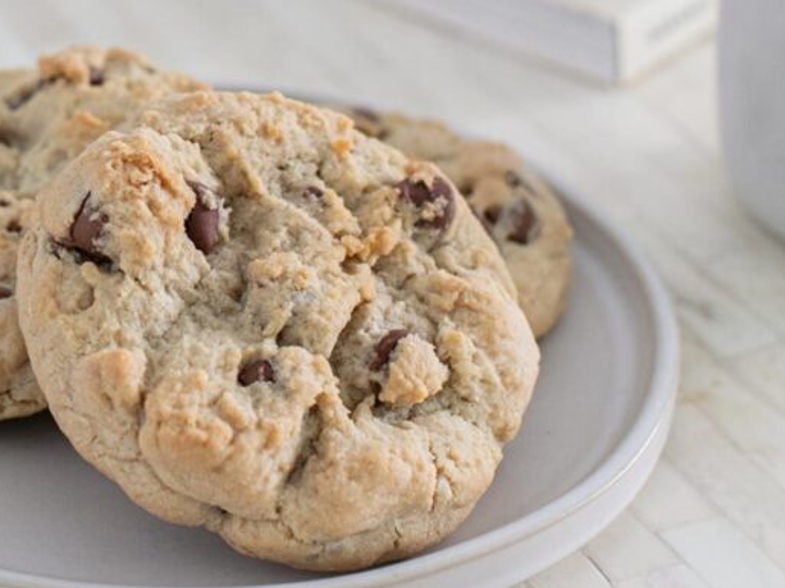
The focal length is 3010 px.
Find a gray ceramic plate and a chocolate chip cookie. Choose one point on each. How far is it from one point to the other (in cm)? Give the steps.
Gray ceramic plate: at (148, 570), depth ≈ 52.8 cm
Chocolate chip cookie: at (278, 331), depth ≈ 53.0 cm
Offset in the image plane ≈ 4.7 cm
Depth offset = 53.0 − 52.8 = 0.2 cm
Distance = √(offset in the image plane² + depth offset²) = √(4.7² + 0.2²) = 4.7 cm
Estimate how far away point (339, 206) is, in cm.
54.8
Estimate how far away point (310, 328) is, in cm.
53.0
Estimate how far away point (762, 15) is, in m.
0.61
